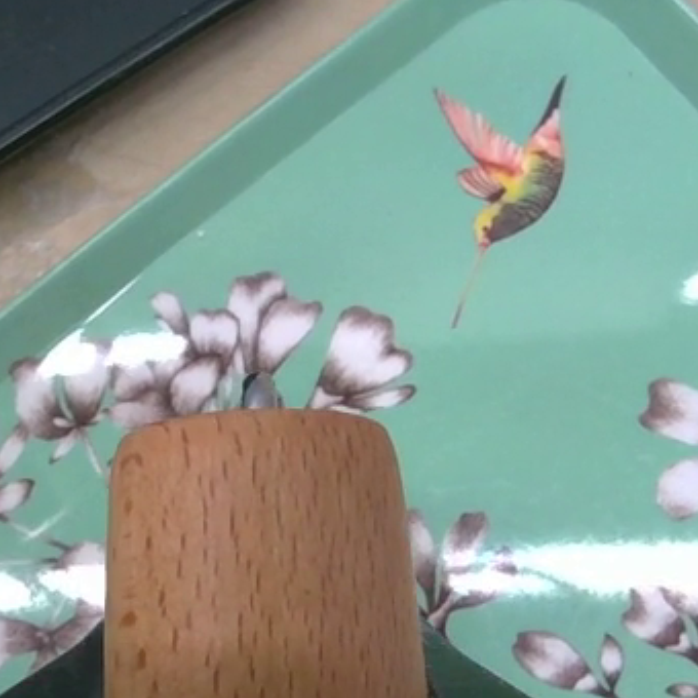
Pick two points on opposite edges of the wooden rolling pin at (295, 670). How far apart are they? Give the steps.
Actual span ≈ 3.0 cm
Edge pixels: (108, 676), (424, 667)
Span in pixels = √((424 − 108)² + (676 − 667)²) = 316 px
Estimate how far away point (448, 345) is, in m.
0.268
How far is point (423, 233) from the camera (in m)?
0.274
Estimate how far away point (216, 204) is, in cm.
28.1
